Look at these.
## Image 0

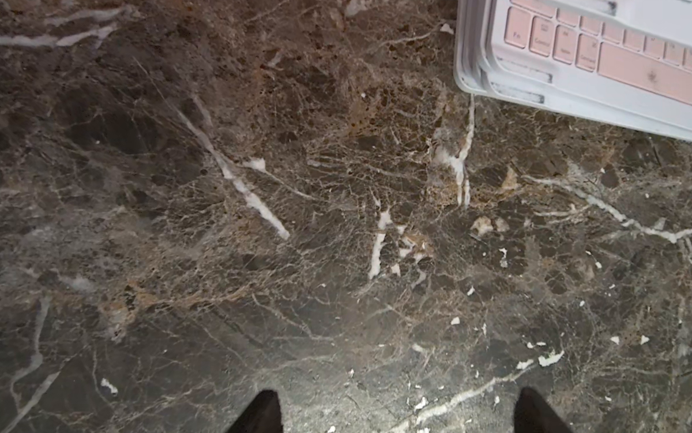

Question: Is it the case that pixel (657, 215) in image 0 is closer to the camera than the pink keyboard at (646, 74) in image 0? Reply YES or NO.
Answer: NO.

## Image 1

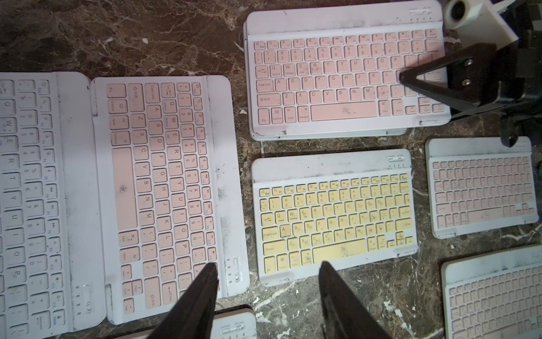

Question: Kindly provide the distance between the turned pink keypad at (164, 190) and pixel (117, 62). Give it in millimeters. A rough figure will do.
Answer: 146

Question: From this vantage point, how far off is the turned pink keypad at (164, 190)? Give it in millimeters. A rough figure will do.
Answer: 214

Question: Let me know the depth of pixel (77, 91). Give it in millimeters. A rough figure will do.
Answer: 199

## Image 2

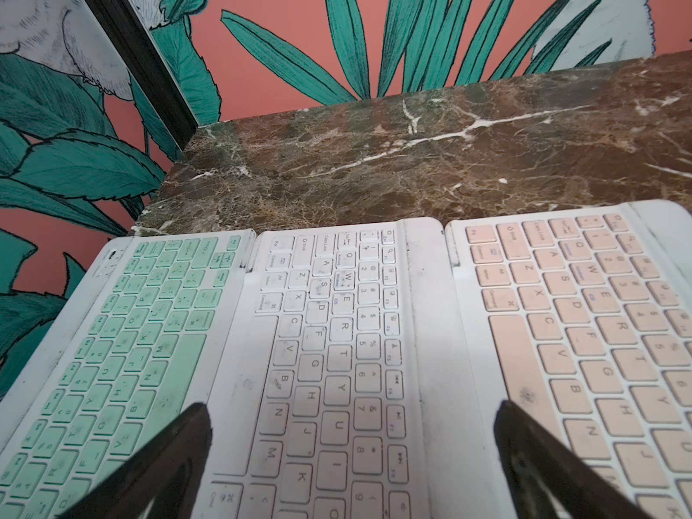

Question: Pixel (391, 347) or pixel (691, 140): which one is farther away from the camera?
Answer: pixel (691, 140)

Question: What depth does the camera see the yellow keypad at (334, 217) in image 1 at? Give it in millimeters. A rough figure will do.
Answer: 266

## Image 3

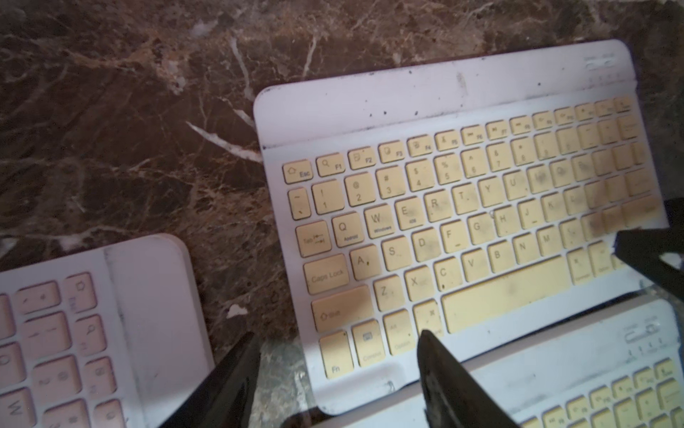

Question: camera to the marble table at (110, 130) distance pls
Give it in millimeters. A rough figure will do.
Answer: 106

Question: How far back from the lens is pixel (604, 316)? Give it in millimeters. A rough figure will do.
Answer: 147

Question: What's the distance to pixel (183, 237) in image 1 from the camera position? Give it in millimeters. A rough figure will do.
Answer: 216

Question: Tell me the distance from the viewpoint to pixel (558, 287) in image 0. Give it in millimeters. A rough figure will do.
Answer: 261

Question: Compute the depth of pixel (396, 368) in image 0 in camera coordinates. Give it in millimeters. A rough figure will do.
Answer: 243

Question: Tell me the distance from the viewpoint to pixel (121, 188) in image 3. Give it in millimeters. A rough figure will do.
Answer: 105

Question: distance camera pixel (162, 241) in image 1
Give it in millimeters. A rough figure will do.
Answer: 211

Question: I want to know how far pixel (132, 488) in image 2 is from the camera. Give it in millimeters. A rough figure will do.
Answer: 65

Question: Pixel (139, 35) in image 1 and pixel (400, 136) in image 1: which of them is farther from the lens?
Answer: pixel (400, 136) in image 1

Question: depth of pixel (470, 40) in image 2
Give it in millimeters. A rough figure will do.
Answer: 340

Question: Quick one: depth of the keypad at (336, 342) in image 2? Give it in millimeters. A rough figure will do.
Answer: 178

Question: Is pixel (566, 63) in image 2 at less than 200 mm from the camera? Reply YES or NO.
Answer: NO.

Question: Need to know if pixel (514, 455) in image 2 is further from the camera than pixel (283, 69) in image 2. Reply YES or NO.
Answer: NO.

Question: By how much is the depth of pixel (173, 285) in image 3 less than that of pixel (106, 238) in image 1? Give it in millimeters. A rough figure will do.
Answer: 98

